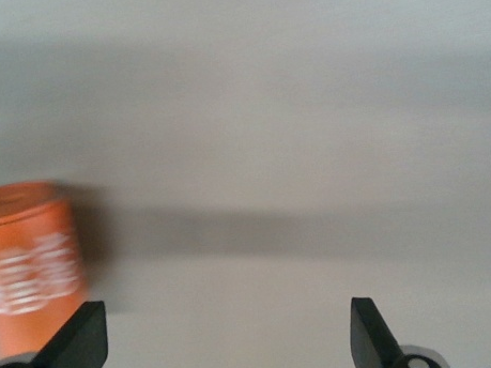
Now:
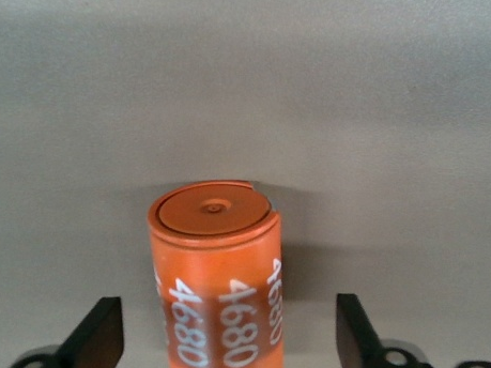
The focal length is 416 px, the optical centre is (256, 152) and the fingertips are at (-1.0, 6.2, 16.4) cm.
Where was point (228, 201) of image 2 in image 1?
[23, 194]
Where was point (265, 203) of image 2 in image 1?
[52, 193]
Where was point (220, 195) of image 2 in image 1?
[21, 191]
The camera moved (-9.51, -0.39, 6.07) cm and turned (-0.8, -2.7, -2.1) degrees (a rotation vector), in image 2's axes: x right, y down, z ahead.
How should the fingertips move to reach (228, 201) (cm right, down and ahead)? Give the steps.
Match in image 1: (23, 194)
Lens distortion: small
Without the rotation = (23, 194) rotated by (0.8, 2.7, 2.1) degrees = (47, 179)
Parallax in x = 47 - 228 = -181 px
Pixels from centre = 47 - 256 = -209 px
Depth = (focal length · move right - pixels from centre · move ahead) / parallax = (416 · (-9.51) - (-209) · 6.07) / (-181) = (-3956.16 - (-1268.63)) / (-181) = -2687.53 / (-181) = 14.8 cm
Right of the camera = (x - centre x) · depth / focal length = (228 - 256) · 14.8 / 416 = -1.0 cm
Down from the camera = (y - centre y) · depth / focal length = (201 - 152) · 14.8 / 416 = 1.7 cm
Offset = (right, down, depth) - fingertips = (-1.0, 1.7, 14.8) - (-1.0, 6.2, 16.4) = (0.0, -4.5, -1.6) cm
Would the fingertips close on that exact spot? no
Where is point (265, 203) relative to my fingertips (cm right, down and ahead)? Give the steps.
Match in image 1: (52, 193)
Lens distortion: small
Without the rotation = (52, 193) rotated by (0.8, 2.7, 2.1) degrees = (75, 179)
Parallax in x = 75 - 265 = -190 px
Pixels from centre = 75 - 256 = -181 px
Depth = (focal length · move right - pixels from centre · move ahead) / parallax = (416 · (-9.51) - (-181) · 6.07) / (-190) = (-3956.16 - (-1098.67)) / (-190) = -2857.49 / (-190) = 15.0 cm
Right of the camera = (x - centre x) · depth / focal length = (265 - 256) · 15.0 / 416 = 0.3 cm
Down from the camera = (y - centre y) · depth / focal length = (203 - 152) · 15.0 / 416 = 1.8 cm
Offset = (right, down, depth) - fingertips = (0.3, 1.8, 15.0) - (-1.0, 6.2, 16.4) = (1.3, -4.4, -1.4) cm
Would the fingertips close on that exact spot? no
